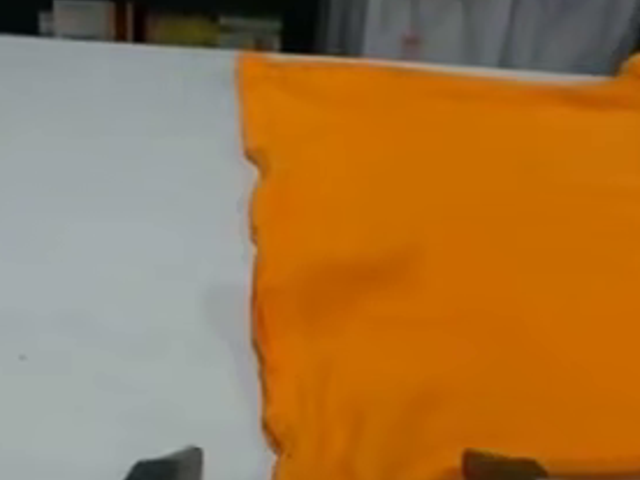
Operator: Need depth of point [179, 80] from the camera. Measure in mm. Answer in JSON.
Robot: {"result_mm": 547}
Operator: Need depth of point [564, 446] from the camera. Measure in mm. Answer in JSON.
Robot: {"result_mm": 246}
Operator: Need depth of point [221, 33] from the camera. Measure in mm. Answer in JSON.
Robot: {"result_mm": 1769}
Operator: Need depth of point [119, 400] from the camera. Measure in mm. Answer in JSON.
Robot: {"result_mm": 253}
